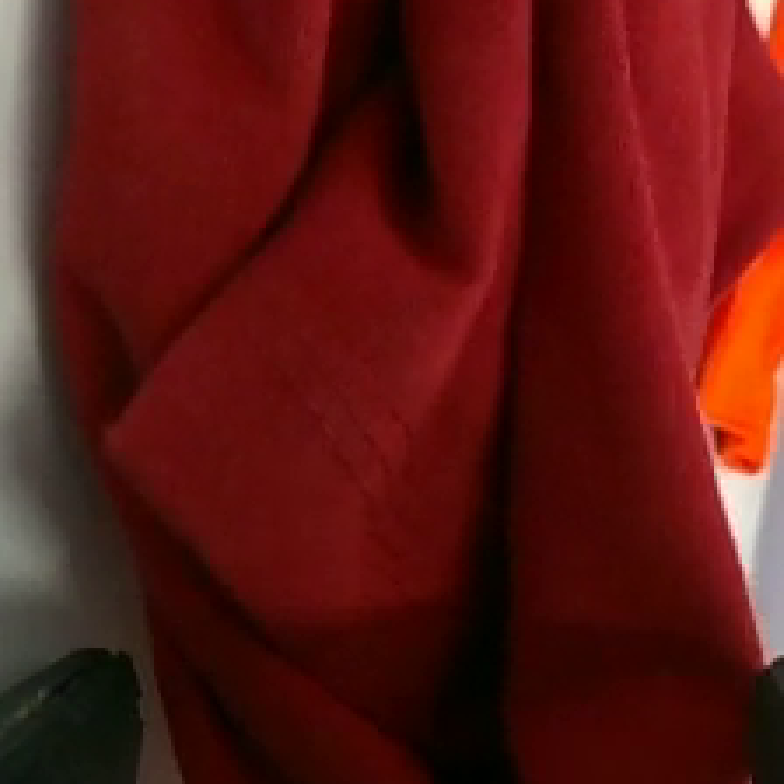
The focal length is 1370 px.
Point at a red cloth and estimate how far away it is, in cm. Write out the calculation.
Location: (439, 124)
Endpoints: (96, 439), (701, 439)
Size in pixels = 701 - 96 = 605 px
Actual size ≈ 6.4 cm
Depth = focal length × actual size / size in pixels = 1370 × 6.4 / 605 = 14.5 cm
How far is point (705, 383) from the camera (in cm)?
49.6
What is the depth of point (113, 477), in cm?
14.3
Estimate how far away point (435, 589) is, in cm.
15.2
